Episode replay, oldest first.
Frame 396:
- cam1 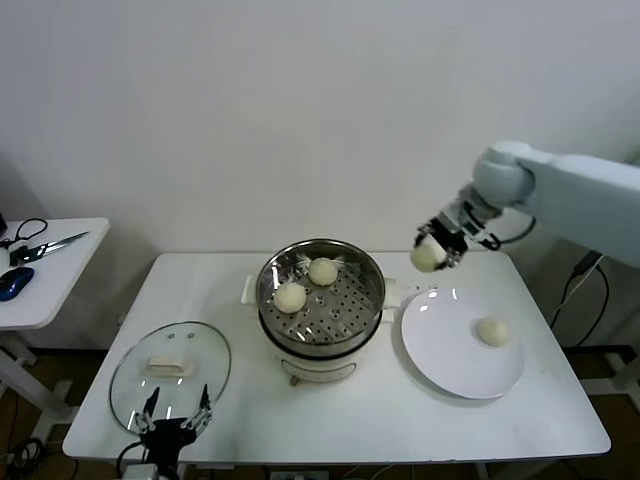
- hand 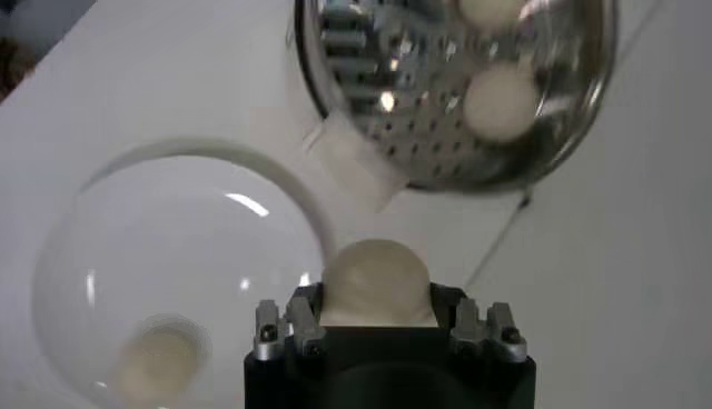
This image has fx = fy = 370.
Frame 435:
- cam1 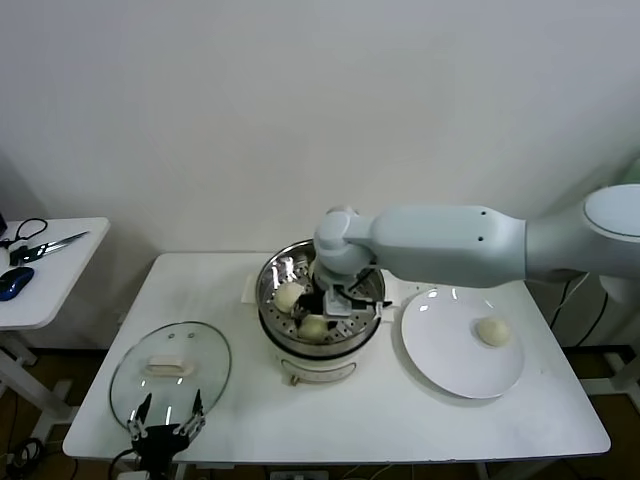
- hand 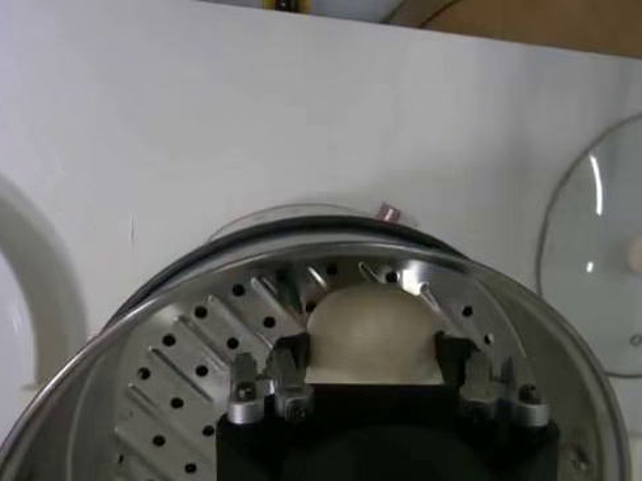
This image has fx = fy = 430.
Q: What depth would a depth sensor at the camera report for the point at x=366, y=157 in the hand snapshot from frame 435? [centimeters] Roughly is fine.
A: approx. 38 cm
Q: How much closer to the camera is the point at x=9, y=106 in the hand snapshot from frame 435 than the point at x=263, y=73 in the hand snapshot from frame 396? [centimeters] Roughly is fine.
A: 11 cm
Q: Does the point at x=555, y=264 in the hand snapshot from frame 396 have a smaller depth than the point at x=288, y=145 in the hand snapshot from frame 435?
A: nope
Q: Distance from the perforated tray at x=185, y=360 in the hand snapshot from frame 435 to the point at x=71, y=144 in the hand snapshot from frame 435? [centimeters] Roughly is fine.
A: approx. 22 cm
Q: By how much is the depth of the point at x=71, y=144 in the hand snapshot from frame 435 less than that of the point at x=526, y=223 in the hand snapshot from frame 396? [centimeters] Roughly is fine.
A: 24 cm
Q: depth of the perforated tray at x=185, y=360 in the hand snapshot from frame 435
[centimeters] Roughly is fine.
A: approx. 24 cm
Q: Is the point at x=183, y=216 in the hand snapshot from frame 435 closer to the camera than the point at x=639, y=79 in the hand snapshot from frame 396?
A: yep
